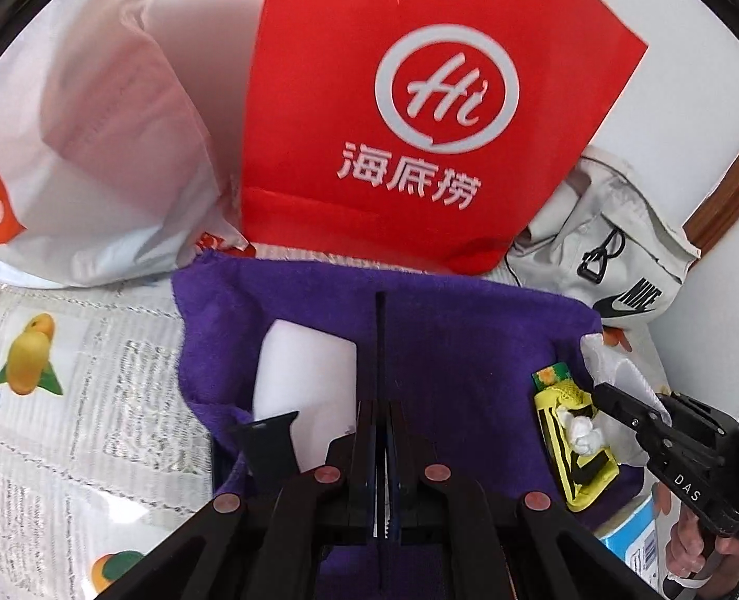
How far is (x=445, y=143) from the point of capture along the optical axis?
18.1cm

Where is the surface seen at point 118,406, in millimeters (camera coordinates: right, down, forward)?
(-153, 60, 143)

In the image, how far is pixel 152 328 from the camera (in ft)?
0.588

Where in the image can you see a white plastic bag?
(96, 149)

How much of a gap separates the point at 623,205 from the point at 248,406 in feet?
1.137

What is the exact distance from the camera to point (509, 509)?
6.2 centimetres

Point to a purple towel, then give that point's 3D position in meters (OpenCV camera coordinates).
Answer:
(436, 342), at (0.050, 0.032, 0.237)

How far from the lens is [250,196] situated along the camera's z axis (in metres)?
0.214

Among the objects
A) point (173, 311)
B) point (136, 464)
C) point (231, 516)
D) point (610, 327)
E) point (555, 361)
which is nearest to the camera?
point (231, 516)

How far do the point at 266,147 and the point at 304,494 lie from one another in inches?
7.60

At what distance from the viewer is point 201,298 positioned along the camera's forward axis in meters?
0.166

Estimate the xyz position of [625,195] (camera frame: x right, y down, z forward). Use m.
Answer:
(0.239, -0.106, 0.221)

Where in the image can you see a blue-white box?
(635, 535)

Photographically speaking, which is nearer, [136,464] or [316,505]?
[316,505]

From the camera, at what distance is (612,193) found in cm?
22.4

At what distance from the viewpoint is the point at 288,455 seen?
0.119 m

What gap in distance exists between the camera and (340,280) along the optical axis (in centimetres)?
20.7

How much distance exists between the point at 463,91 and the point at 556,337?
23.4 cm

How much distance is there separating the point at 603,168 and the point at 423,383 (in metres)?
0.247

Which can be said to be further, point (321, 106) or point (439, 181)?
point (439, 181)

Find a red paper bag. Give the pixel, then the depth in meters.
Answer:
(410,123), 0.171 meters
